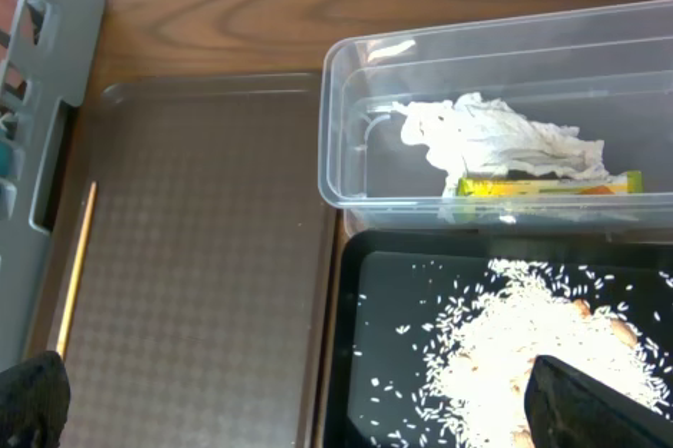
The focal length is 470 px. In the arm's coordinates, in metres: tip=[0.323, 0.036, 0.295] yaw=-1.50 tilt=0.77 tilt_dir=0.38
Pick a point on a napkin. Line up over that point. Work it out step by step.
Napkin: pixel (496, 132)
Going straight down, the gripper lands at: (400, 373)
Error right in the image ≈ 0.089 m
Error up in the image ≈ 0.186 m
Image right, in the arm's axes = (cos(yaw), sin(yaw)) = (cos(-1.50), sin(-1.50)) = (0.071, -0.997)
Image up, in the arm's axes = (-sin(yaw), cos(yaw)) = (0.997, 0.071)
Move = error right × image right + error up × image up = 0.089 × (0.071, -0.997) + 0.186 × (0.997, 0.071) = (0.192, -0.076) m
Goal = tip + move = (0.323, 0.036) + (0.192, -0.076) = (0.515, -0.040) m
Distance to move = √(0.192² + (-0.076)²) = 0.206 m
Lined up to begin with (within 0.02 m)? 0.206 ≥ 0.02, so no
